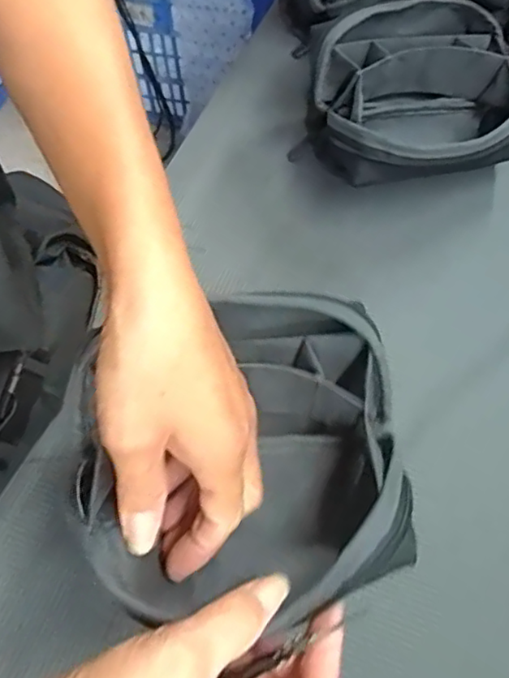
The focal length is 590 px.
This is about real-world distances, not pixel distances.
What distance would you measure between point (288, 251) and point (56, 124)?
0.245 m

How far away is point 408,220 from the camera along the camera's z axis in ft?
1.523

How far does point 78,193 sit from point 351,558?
0.193m

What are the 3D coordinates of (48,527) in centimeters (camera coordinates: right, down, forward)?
(-12.1, 10.6, 38.1)

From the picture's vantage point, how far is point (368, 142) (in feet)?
1.284

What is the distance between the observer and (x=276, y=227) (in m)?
0.469

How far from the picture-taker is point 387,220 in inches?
18.34

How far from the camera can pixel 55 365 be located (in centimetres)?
36.7

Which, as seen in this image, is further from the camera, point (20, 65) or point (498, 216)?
point (498, 216)

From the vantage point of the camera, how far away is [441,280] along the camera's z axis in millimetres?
447

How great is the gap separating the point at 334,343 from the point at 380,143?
0.158m

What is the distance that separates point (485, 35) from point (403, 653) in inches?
17.84

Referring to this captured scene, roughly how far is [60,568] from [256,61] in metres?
0.450

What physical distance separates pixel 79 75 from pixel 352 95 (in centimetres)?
23.7

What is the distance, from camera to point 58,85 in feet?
0.786

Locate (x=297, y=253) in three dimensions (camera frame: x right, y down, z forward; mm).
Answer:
(35, -73, 461)

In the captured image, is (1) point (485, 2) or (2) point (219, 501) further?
(1) point (485, 2)

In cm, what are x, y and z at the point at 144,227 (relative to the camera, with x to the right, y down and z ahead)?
(-4.2, -4.5, 22.5)

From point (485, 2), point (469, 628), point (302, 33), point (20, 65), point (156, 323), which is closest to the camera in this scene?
point (156, 323)

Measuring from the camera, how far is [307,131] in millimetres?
501

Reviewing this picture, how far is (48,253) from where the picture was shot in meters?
0.392

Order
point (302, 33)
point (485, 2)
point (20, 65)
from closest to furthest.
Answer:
point (20, 65) → point (485, 2) → point (302, 33)

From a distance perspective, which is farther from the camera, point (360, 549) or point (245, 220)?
point (245, 220)
